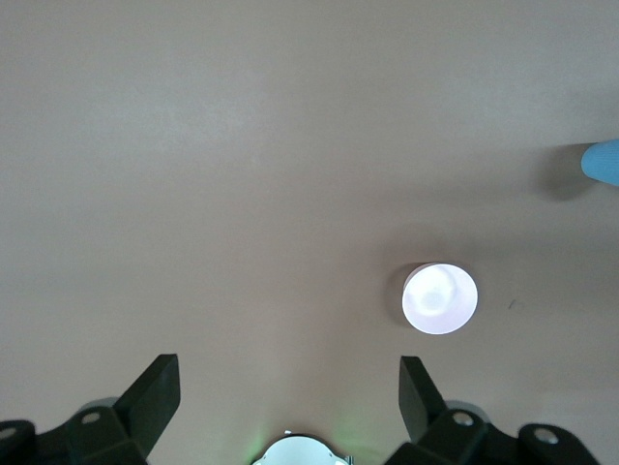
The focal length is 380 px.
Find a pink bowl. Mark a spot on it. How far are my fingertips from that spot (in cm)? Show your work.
Where the fingertips would meet: pixel (289, 378), depth ≈ 16.4 cm
Pink bowl: pixel (439, 298), depth ≈ 62.9 cm
Ahead = object depth - fingertip depth = 62.9 - 16.4 = 46.5 cm
Right of the fingertips ≈ 22.4 cm
Down from the fingertips ≈ 4.2 cm
Distance = √(ahead² + right² + down²) = √(46.5² + 22.4² + 4.2²) = 51.8 cm
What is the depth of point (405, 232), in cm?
61.0
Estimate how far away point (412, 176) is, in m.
0.589
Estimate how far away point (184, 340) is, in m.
0.659
